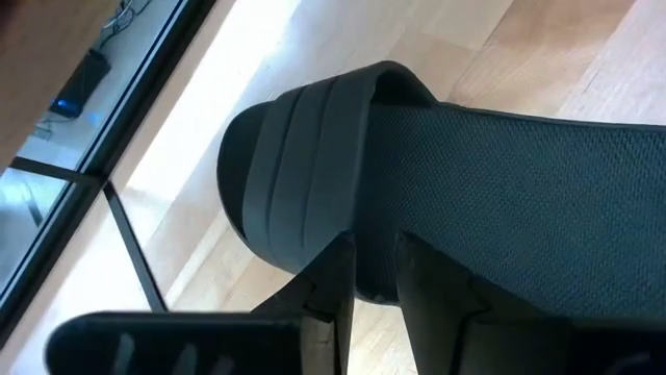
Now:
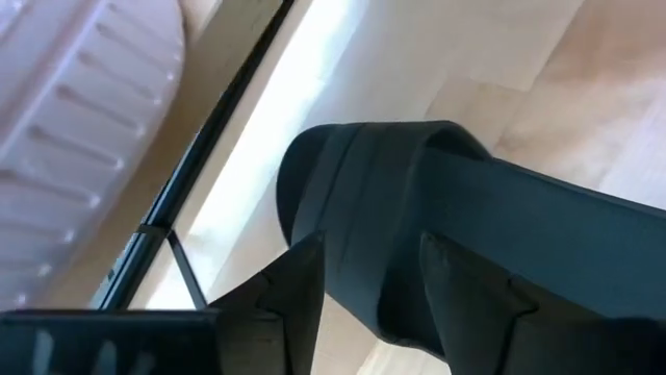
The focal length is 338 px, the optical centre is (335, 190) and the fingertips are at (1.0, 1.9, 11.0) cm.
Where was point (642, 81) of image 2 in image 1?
[581, 47]
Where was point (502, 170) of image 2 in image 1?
[450, 113]
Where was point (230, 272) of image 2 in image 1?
[170, 226]
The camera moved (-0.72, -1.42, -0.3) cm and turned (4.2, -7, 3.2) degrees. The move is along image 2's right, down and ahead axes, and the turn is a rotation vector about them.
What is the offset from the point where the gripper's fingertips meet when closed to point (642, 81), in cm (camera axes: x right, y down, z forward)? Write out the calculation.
In image 1: (581, 47)
Lens distortion: small
With the camera's turn undone = (581, 47) rotated by (-4.2, 7, -3.2) degrees = (633, 47)
Parallax in y = 47 - 81 = -34 px
Pixels from centre = 47 - 190 = -143 px
Depth = (focal length × move down - pixels from centre × move ahead) / parallax = (338 × (-1.42) - (-143) × (-0.3)) / (-34) = (-479.96 - 42.9) / (-34) = -522.86 / (-34) = 15.4 cm
Right of the camera = (x - centre x) × depth / focal length = (642 - 335) × 15.4 / 338 = 14.0 cm
Down from the camera = (y - centre y) × depth / focal length = (81 - 190) × 15.4 / 338 = -5.0 cm
From the fingertips = (right, down, depth) - fingertips = (14.0, -5.0, 15.4) - (1.0, 1.9, 11.0) = (13.0, -6.9, 4.4) cm
Between the fingers? no
